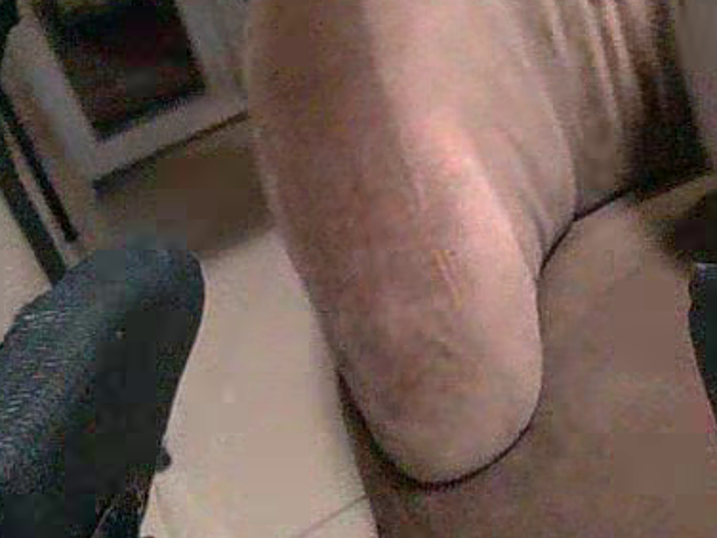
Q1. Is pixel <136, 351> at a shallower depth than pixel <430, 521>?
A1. Yes.

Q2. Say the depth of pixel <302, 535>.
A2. 37.8 inches.

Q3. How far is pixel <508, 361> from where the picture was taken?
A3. 19.7 inches.

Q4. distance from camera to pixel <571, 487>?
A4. 21.0 inches.

